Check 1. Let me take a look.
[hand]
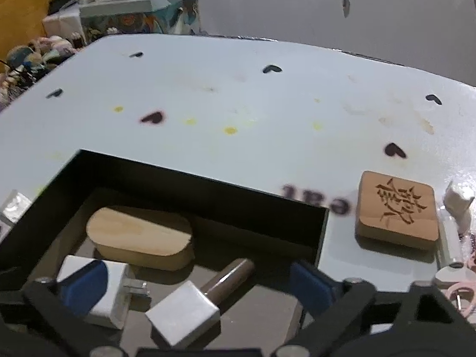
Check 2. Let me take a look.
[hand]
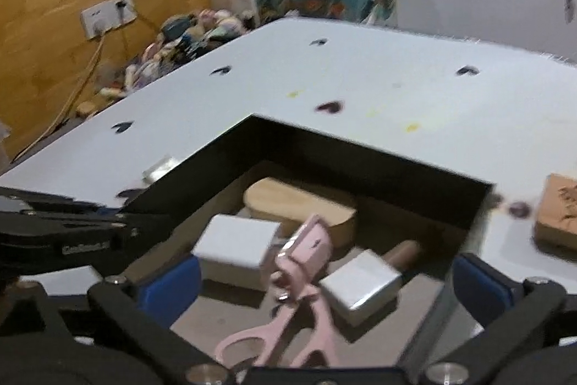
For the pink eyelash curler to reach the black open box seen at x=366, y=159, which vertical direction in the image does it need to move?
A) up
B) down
A
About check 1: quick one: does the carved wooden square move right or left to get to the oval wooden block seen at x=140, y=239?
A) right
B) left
B
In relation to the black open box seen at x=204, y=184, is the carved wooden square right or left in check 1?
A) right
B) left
A
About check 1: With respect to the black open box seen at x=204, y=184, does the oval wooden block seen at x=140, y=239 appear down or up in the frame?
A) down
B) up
A
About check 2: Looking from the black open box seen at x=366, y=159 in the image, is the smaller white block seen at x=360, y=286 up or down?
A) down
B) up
A
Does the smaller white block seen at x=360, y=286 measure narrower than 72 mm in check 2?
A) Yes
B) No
A
